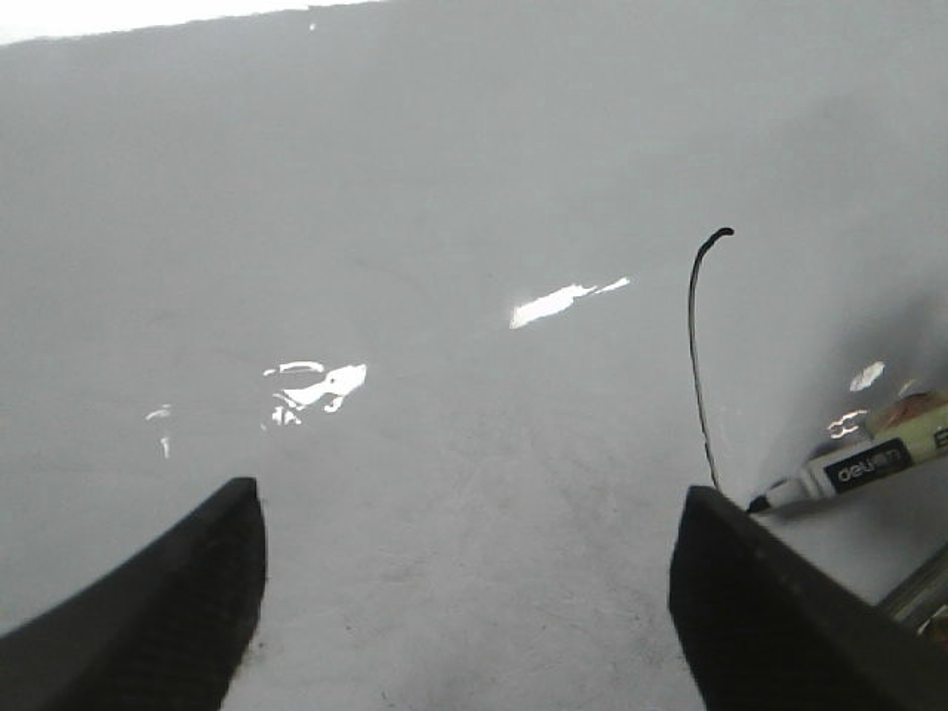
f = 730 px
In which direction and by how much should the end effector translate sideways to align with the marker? Right: 163 millimetres.
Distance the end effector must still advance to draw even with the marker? 142 millimetres.
